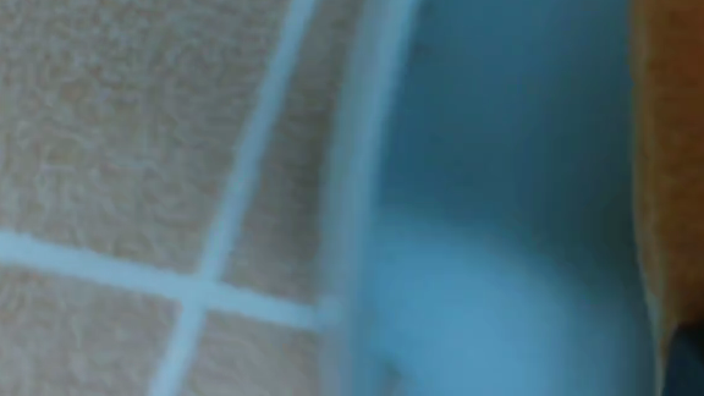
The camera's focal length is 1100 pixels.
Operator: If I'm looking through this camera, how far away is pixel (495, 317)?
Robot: I'd estimate 0.135 m.
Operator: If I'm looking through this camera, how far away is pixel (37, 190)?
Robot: I'd estimate 0.106 m.
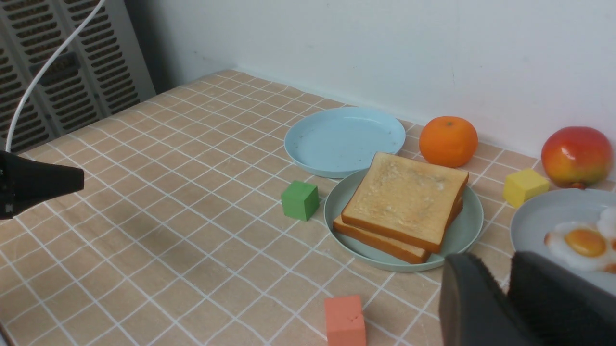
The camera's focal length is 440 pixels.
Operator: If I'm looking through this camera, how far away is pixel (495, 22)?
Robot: I'd estimate 0.565 m.
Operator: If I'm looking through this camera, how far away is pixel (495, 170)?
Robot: I'd estimate 0.598 m.
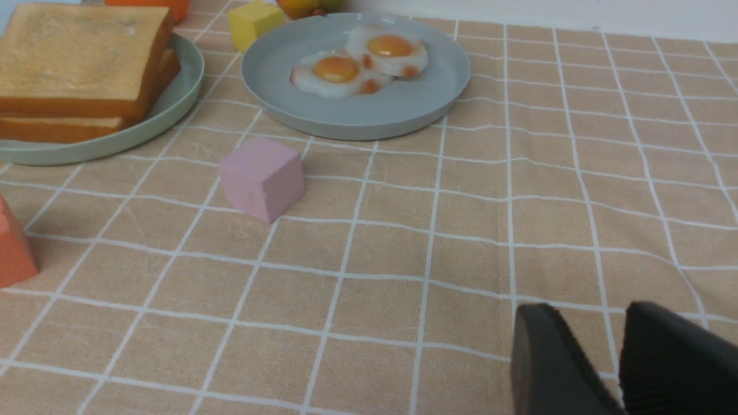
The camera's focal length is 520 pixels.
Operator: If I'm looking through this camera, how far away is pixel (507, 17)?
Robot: I'd estimate 0.530 m.
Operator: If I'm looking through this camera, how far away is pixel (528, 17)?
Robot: I'd estimate 0.527 m.
